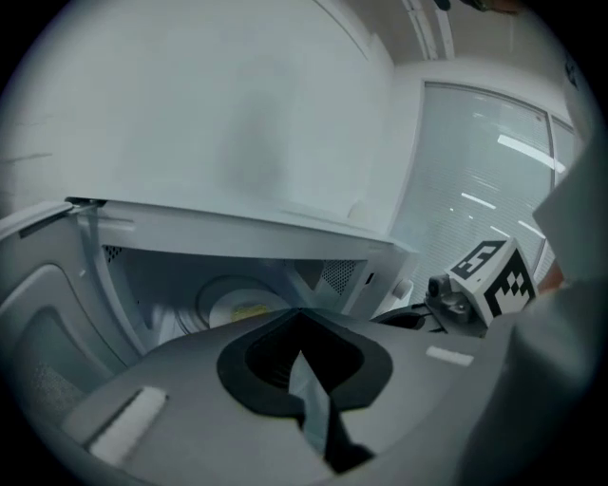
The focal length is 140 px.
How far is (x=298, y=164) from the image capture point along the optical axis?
0.608 meters

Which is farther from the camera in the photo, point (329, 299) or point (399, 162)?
point (399, 162)

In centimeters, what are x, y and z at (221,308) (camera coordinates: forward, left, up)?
(21.8, 14.4, -11.8)

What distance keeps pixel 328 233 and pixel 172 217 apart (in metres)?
0.121

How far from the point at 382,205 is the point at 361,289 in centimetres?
98.6

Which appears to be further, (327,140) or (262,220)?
(327,140)

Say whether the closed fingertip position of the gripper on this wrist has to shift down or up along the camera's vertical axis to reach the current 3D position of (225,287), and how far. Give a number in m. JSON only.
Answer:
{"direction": "down", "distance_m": 0.048}

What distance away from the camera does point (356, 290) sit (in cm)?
21.9

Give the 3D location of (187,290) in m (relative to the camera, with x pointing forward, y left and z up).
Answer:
(0.233, 0.233, -0.099)

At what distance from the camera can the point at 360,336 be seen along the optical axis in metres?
0.063

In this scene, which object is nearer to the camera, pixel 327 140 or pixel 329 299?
pixel 329 299

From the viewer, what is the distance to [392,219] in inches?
37.37

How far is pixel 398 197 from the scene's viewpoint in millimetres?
907

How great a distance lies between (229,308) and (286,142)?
0.609 meters

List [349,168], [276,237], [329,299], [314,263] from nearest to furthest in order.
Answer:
[276,237]
[329,299]
[314,263]
[349,168]

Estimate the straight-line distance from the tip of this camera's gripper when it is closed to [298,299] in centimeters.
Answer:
23.0

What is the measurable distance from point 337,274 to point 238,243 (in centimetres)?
19.1

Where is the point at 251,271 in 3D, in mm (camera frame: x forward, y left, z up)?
(372, 143, -82)

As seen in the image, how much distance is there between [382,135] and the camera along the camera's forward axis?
92.6 centimetres

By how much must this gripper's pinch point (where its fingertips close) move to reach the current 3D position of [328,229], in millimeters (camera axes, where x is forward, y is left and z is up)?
(20, -14, 65)

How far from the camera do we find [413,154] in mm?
800

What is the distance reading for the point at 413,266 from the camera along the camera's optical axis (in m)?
0.223

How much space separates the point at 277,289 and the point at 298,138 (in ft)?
1.995

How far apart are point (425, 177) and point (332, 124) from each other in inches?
28.79

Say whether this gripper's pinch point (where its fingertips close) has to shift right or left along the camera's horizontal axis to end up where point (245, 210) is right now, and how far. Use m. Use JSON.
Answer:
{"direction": "left", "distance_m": 0.047}

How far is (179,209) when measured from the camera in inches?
2.73

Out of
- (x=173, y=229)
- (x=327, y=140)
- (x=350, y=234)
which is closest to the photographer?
(x=173, y=229)
